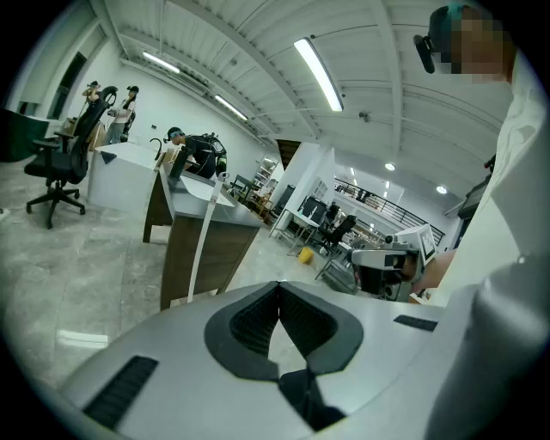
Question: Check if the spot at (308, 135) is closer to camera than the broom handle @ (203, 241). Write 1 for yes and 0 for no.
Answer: 0

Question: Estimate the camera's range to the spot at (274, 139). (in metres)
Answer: 4.52 meters

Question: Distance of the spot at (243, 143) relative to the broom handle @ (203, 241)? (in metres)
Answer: 5.33 meters

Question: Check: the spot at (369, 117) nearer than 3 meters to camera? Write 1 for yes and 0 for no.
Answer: 1

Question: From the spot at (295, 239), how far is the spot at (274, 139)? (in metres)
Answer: 3.91 meters

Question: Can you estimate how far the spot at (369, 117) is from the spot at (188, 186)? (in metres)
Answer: 2.24 meters

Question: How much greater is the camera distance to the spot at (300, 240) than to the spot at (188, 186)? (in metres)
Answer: 2.17 meters

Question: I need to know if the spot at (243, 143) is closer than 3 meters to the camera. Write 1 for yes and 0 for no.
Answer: 0

